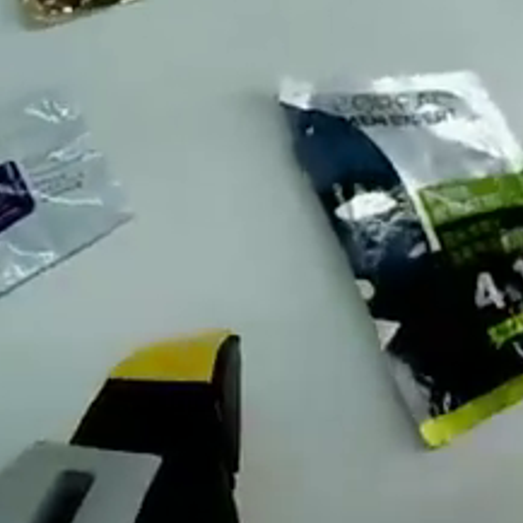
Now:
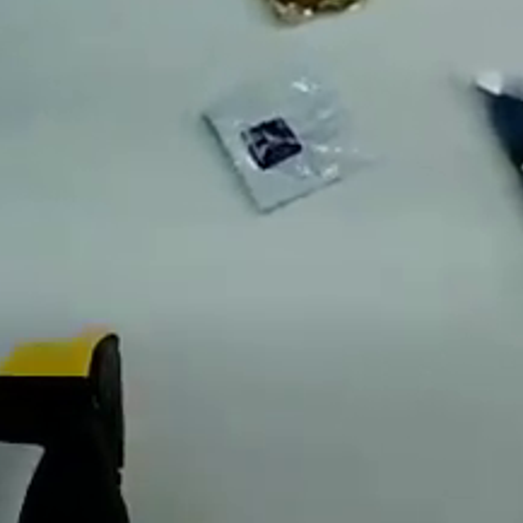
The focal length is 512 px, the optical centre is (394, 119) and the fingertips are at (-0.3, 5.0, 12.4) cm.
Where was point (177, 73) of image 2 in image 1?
out of view
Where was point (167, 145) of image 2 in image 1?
out of view
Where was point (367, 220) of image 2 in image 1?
[120, 304]
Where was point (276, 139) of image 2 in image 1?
[5, 192]
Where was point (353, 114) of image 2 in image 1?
[108, 149]
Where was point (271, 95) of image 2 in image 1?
[2, 127]
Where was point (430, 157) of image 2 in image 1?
[208, 206]
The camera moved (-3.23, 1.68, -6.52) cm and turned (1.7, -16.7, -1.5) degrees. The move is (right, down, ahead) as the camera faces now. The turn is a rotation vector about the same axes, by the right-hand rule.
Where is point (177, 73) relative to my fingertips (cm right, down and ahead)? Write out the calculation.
Same point in image 1: out of view, so can't triangulate
Depth by eye ≈ 24.3 cm
Right of the camera ≈ -11.1 cm
Down from the camera ≈ -2.3 cm
Offset = (right, down, depth) − fingertips = (-11.1, -2.3, 24.3) − (-0.3, 5.0, 12.4) = (-10.8, -7.3, 11.9) cm
Between the fingers? no
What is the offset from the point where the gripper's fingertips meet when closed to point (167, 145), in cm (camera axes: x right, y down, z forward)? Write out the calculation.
Same point in image 1: out of view, so can't triangulate
Depth by eye ≈ 21.6 cm
Right of the camera ≈ -10.3 cm
Down from the camera ≈ 1.2 cm
Offset = (right, down, depth) − fingertips = (-10.3, 1.2, 21.6) − (-0.3, 5.0, 12.4) = (-10.0, -3.8, 9.2) cm
Between the fingers? no
